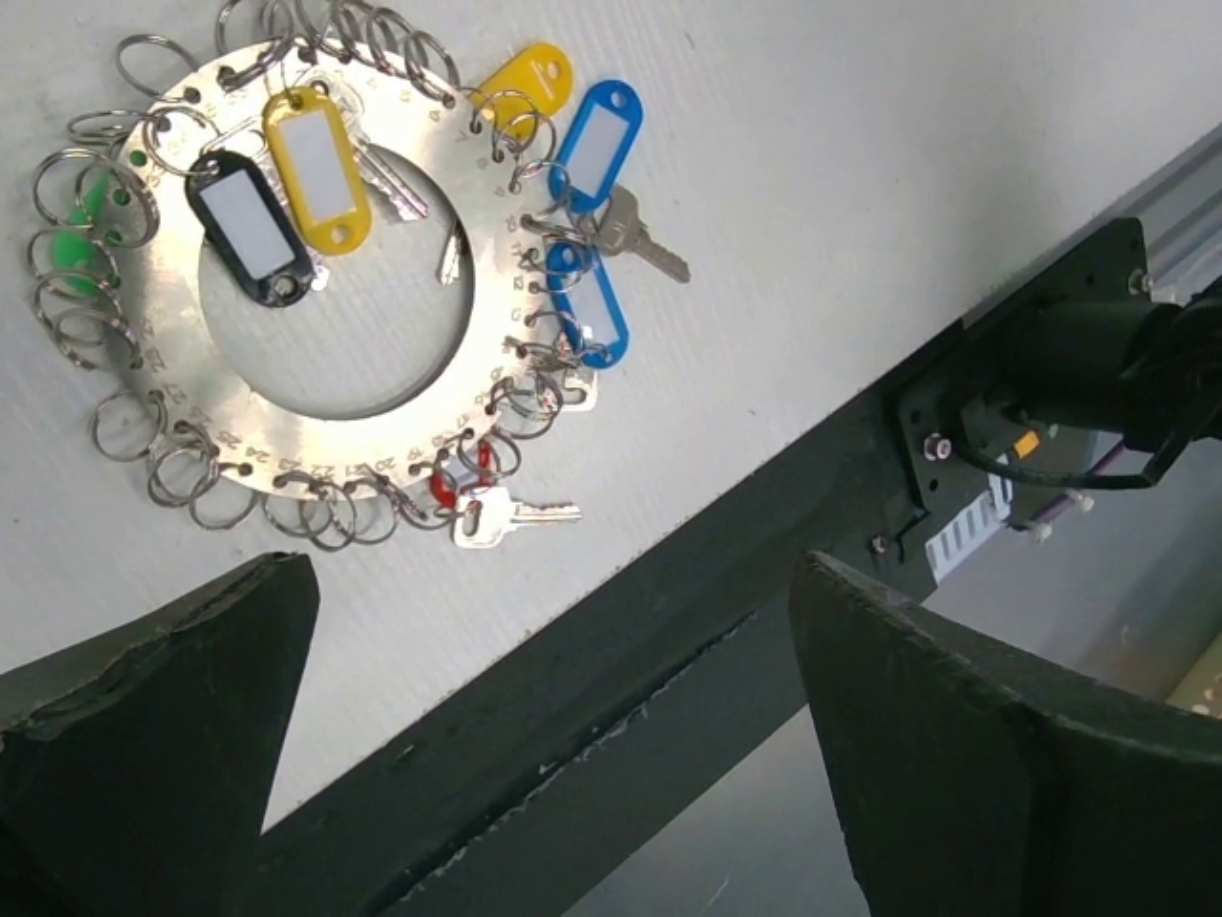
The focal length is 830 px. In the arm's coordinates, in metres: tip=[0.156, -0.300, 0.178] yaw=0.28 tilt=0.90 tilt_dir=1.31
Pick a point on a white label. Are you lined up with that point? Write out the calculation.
White label: pixel (231, 199)
Where the gripper would land if lowered straight down: (314, 472)
Error right in the picture ≈ -0.023 m
Error up in the picture ≈ 0.082 m
Picture right, in the arm's axes = (cos(yaw), sin(yaw)) = (cos(0.28), sin(0.28)) = (0.961, 0.276)
Picture up, in the arm's axes = (-sin(yaw), cos(yaw)) = (-0.276, 0.961)
Move = error right × picture right + error up × picture up = -0.023 × (0.961, 0.276) + 0.082 × (-0.276, 0.961) = (-0.045, 0.072) m
New position = tip + move = (0.156, -0.300) + (-0.045, 0.072) = (0.111, -0.228) m
Length of the move = √((-0.045)² + 0.072²) = 0.085 m
Lined up (within 0.02 m)? 0.085 ≥ 0.02, so no
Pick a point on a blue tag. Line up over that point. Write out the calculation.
Blue tag: pixel (602, 132)
Where the gripper would land if lowered straight down: (314, 472)
Error right in the picture ≈ 0.101 m
Error up in the picture ≈ 0.115 m
Picture right, in the arm's axes = (cos(yaw), sin(yaw)) = (cos(0.28), sin(0.28)) = (0.961, 0.276)
Picture up, in the arm's axes = (-sin(yaw), cos(yaw)) = (-0.276, 0.961)
Move = error right × picture right + error up × picture up = 0.101 × (0.961, 0.276) + 0.115 × (-0.276, 0.961) = (0.065, 0.138) m
New position = tip + move = (0.156, -0.300) + (0.065, 0.138) = (0.221, -0.162) m
Length of the move = √(0.065² + 0.138²) = 0.153 m
Already lined up (within 0.02 m)? 0.153 ≥ 0.02, so no
